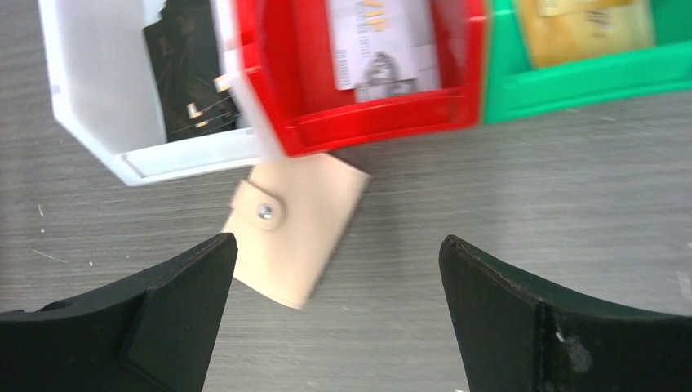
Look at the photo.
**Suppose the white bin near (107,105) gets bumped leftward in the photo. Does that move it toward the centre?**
no

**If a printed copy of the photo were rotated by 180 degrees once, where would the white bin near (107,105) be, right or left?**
right

